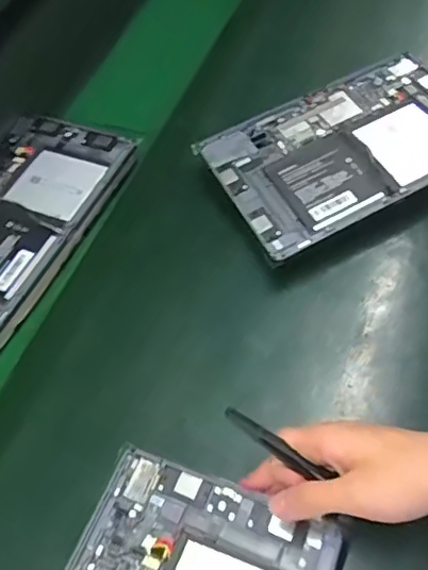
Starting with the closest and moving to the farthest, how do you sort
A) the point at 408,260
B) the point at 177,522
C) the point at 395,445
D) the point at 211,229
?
1. the point at 395,445
2. the point at 177,522
3. the point at 408,260
4. the point at 211,229

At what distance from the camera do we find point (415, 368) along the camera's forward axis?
46.2 cm

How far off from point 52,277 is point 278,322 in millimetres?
217

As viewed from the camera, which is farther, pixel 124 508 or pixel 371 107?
pixel 371 107

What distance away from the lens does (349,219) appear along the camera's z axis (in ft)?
1.698

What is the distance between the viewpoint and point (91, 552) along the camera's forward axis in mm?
419

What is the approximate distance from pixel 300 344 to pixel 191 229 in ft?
0.511

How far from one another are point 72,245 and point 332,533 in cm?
35.3

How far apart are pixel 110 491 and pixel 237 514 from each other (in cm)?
9.4

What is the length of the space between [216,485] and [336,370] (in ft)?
0.431

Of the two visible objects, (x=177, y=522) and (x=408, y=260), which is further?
(x=408, y=260)

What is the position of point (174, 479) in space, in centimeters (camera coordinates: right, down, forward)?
(-2.7, 13.8, 43.2)

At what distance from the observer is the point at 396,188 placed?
52.4cm

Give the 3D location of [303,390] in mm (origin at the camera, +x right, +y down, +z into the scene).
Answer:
(73, 84, 469)

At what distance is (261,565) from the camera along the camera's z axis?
1.285 feet

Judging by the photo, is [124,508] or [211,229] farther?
[211,229]

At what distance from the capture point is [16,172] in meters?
0.644

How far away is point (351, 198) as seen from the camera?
52.5 centimetres

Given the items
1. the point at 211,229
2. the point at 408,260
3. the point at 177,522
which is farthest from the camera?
the point at 211,229

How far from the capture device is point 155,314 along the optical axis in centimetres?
52.2

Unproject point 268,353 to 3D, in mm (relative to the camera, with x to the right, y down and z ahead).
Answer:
(48, 57, 497)

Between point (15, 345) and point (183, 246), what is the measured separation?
0.170 meters

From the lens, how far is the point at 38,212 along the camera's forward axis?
59.6cm
